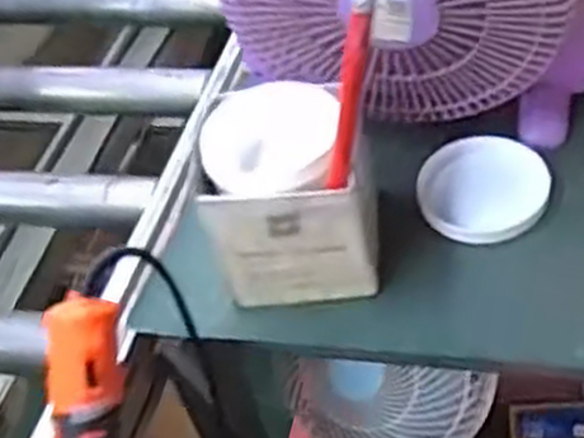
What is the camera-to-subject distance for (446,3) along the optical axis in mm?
638

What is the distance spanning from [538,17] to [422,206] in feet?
0.568

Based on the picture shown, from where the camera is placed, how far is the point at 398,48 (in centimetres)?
67.5

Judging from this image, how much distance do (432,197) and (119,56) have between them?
839mm

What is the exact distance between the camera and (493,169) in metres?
0.730

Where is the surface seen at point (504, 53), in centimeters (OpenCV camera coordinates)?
(15.3, -11.8, 66.7)

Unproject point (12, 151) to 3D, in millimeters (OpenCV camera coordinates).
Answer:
(-439, -111, 1584)

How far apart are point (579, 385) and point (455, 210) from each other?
15.35 inches

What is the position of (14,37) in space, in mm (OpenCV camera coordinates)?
(-536, -357, 1917)

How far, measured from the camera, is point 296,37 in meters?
0.718

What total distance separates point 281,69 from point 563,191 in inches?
9.47

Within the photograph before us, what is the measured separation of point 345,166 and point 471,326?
5.84 inches

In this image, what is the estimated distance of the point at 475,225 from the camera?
2.292 ft

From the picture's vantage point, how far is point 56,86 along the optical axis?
1039 mm

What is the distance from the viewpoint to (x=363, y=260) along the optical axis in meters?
0.661

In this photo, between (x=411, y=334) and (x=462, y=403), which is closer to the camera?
(x=411, y=334)

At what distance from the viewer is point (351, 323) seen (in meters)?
0.689

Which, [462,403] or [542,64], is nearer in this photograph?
[542,64]

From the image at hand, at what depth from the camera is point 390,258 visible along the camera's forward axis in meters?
0.715
